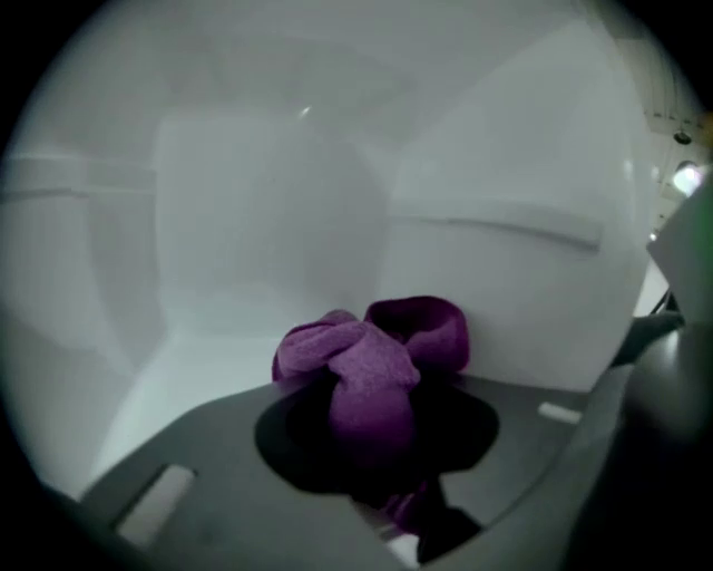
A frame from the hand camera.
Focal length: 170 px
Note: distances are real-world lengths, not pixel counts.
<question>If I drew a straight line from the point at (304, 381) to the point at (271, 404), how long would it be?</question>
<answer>2 centimetres.</answer>
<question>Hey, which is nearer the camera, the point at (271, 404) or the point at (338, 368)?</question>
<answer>The point at (271, 404).</answer>
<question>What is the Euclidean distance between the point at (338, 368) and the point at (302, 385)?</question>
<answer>2 centimetres.</answer>
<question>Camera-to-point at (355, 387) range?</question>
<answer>7 centimetres.</answer>
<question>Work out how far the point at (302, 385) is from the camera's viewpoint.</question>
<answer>7 centimetres.</answer>
